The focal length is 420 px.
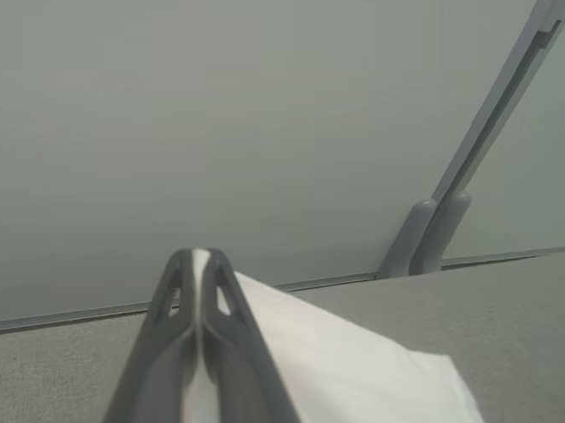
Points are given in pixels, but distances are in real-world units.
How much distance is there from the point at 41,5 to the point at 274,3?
178 mm

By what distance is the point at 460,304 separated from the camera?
13.13 inches

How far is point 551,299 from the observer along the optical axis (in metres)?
0.36

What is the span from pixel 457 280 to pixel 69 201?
355 mm

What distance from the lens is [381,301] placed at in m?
0.32

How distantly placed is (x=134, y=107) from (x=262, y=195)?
6.68 inches

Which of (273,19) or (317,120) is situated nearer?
(273,19)

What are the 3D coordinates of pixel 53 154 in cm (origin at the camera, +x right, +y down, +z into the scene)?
(-20.3, -5.2, 34.4)

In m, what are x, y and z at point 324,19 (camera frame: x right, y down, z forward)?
(0.033, -0.161, 0.368)

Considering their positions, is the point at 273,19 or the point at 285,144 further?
the point at 285,144

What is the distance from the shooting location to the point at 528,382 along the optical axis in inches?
11.04

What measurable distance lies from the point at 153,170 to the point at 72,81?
111 mm

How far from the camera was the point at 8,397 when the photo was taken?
18.5 centimetres

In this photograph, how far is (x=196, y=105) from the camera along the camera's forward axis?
369mm

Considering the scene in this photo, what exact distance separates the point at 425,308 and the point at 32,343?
268 millimetres

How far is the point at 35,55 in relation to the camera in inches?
11.60

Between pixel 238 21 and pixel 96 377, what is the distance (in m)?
0.28

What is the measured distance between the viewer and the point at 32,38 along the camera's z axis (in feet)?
0.94

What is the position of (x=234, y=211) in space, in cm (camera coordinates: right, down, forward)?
(-5.4, 0.0, 46.2)

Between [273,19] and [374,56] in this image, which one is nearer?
[273,19]

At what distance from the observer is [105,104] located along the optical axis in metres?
0.34
